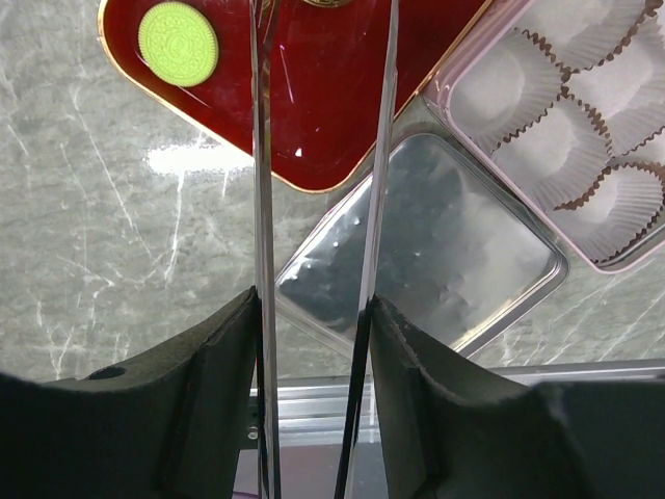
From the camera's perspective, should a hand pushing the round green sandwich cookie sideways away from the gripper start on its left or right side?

right

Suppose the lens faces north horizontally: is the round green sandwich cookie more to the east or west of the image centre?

west

